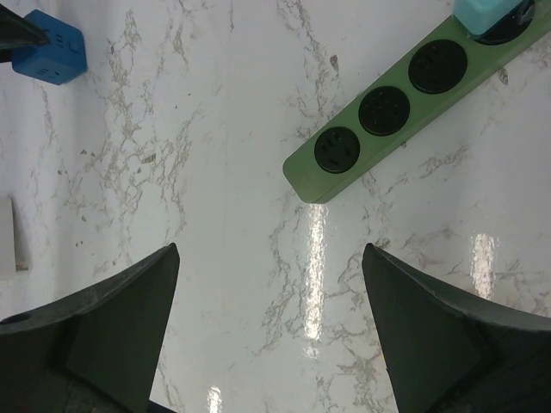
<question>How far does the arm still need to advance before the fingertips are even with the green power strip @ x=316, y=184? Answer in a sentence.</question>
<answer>To be level with the green power strip, the gripper must still advance 112 mm.</answer>
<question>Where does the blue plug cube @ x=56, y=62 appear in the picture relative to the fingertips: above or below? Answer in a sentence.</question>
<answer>The blue plug cube @ x=56, y=62 appears above the fingertips in the picture.</answer>
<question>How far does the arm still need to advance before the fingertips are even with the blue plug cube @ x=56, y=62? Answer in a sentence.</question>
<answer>To be level with the blue plug cube @ x=56, y=62, the gripper must still advance 328 mm.</answer>
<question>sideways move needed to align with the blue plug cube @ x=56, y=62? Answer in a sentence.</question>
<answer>Compared with the fingertips, the blue plug cube @ x=56, y=62 sits off to the side by 267 mm left.</answer>
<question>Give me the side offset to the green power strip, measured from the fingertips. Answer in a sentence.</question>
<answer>The lateral move that lines the hand up with the green power strip is 37 mm right.</answer>
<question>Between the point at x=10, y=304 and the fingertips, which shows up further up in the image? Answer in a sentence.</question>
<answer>In the image, the fingertips appear further up.</answer>
